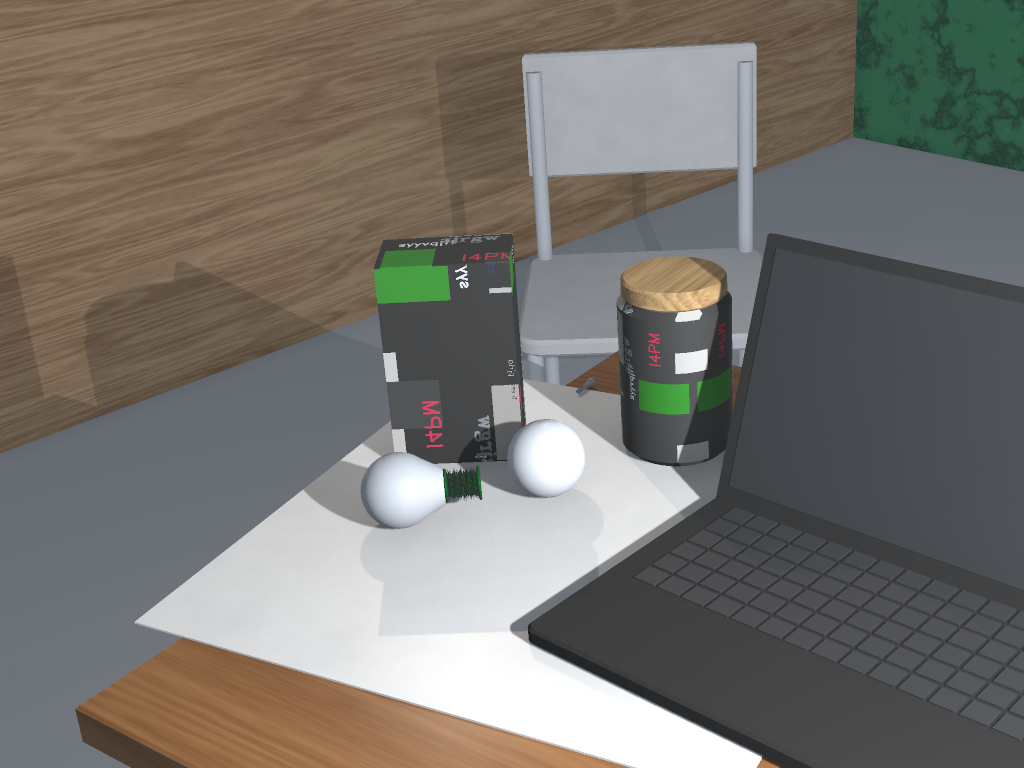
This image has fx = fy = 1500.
The distance from the camera to the jar @ <675, 360> is 42.4 inches.
Seen from the camera, the bulb @ <412, 489> lies at a depth of 40.8 inches.
The camera is separated from the ball @ <546, 458> by 41.6 inches.
Between the surface at <622, 508> and the surface at <740, 344>, the more distant from the lens is the surface at <740, 344>.
The depth at the surface at <769, 463> is 40.3 inches.
The distance separating the surface at <676, 494> and the ball @ <546, 458> is roughly 4.0 inches.
